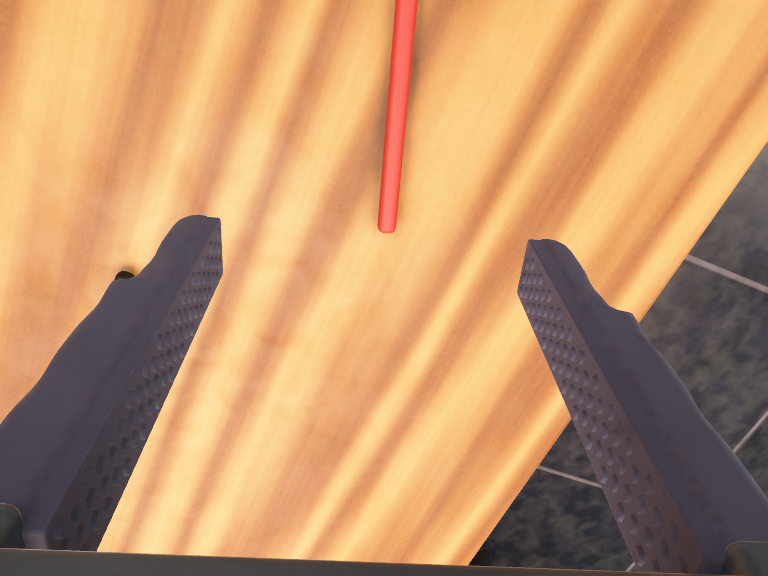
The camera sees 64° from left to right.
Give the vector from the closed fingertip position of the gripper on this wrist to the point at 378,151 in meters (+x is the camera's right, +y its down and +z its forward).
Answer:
(0.000, -0.069, 0.183)

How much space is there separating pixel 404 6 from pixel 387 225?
0.116 metres

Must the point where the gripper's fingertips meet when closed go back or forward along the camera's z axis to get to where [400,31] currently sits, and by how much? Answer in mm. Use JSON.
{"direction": "forward", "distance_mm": 143}

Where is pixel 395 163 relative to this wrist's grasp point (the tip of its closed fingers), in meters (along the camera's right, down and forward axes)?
(0.009, -0.060, 0.175)

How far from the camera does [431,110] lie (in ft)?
1.118

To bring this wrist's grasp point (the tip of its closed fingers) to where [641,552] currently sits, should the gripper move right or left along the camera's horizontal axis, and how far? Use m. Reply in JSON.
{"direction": "right", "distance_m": 0.042}

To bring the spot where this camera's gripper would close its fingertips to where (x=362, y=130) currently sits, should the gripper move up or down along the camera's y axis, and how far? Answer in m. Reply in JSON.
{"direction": "up", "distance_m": 0.079}

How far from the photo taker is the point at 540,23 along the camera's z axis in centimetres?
32.1

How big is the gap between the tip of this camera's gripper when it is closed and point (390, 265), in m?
0.217

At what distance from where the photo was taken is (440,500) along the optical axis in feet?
1.583

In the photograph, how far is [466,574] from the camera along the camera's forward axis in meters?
0.061

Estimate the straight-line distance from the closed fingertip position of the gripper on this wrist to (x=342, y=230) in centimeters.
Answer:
20.8

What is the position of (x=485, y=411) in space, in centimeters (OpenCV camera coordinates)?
(7.2, 8.8, 44.2)

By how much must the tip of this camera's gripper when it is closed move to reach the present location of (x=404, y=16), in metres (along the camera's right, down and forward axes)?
(0.013, -0.126, 0.140)

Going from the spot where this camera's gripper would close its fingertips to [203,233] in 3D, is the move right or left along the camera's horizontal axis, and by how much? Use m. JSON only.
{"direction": "left", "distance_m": 0.041}

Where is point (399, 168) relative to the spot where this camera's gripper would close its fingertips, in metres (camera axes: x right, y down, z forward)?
(0.011, -0.058, 0.177)

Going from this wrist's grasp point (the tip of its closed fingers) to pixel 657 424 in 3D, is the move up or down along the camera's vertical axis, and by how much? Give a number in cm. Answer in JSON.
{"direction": "down", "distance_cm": 3.1}

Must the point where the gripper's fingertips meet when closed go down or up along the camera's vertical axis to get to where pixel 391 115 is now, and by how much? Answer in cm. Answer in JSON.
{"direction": "up", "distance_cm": 8.3}
